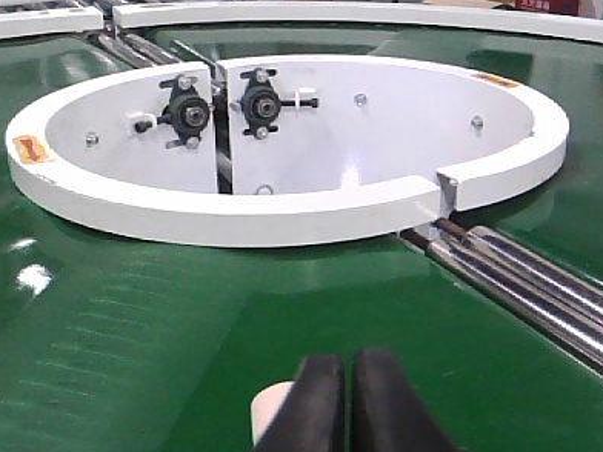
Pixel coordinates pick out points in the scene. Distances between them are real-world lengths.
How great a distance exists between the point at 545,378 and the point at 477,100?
620 mm

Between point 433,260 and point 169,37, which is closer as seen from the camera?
point 433,260

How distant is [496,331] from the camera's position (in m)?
0.541

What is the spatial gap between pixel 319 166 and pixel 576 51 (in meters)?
0.583

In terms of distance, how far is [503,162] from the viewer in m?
0.741

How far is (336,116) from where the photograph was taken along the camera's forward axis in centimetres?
116.9

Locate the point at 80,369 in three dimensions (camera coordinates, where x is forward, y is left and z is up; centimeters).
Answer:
(50.7, 14.3, -9.4)

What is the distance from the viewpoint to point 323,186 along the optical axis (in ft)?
3.889

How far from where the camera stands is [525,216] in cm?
73.2

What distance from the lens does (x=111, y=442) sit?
44.5 cm

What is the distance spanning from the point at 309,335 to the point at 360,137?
0.664m

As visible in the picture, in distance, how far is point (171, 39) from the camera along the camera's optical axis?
1.494m

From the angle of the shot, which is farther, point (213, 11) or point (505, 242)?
point (213, 11)

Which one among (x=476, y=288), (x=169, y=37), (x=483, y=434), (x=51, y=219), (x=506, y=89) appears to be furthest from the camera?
(x=169, y=37)

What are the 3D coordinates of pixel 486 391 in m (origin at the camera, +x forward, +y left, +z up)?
(0.480, -0.118, -0.105)

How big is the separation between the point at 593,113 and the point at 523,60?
33.0 centimetres

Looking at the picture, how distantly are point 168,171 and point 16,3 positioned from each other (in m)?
1.009

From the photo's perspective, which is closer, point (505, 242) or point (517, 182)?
point (505, 242)

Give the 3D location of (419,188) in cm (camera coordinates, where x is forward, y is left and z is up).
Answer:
(68.3, -10.7, 3.4)

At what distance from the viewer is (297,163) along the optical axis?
1.193m

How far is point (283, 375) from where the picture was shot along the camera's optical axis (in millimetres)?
499

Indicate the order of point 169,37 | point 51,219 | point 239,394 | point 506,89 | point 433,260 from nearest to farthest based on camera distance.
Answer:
point 239,394 < point 433,260 < point 51,219 < point 506,89 < point 169,37

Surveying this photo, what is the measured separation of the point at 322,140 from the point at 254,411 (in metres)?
0.827
